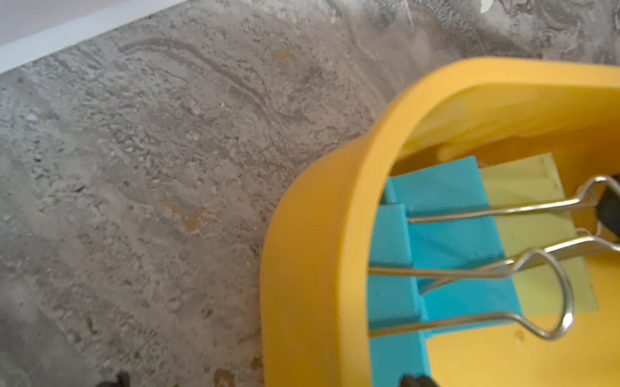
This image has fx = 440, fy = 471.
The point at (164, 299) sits 12.1 centimeters from the camera.
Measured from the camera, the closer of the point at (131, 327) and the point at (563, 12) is the point at (131, 327).
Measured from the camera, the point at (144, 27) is 12.1 centimeters away.
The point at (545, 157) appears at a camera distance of 14.5 centimeters.
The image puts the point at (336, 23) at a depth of 15.5 centimeters.
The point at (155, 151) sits 12.1 centimeters from the camera.
